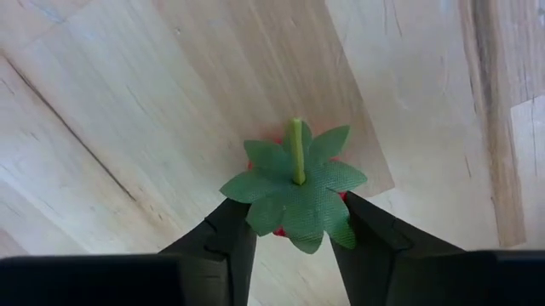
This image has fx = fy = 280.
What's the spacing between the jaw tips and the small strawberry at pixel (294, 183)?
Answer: 2.6 centimeters
